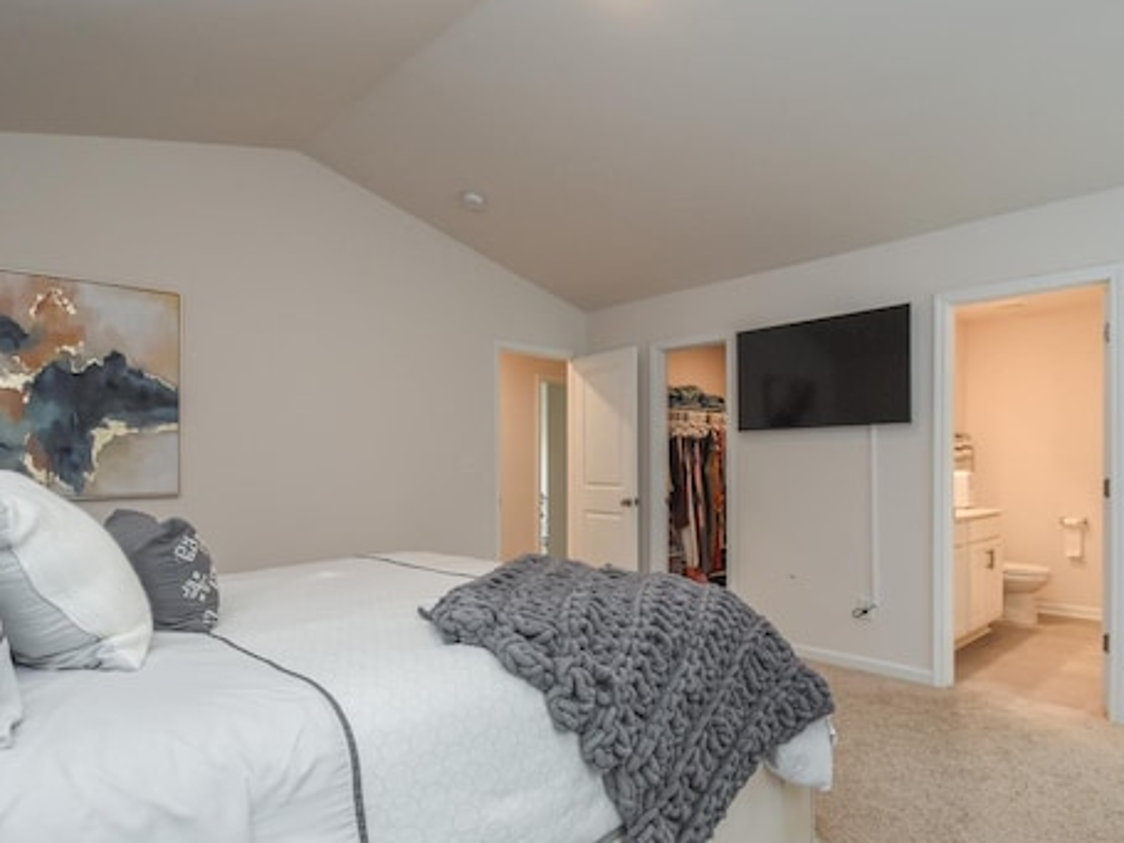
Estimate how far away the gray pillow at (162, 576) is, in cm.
154.3
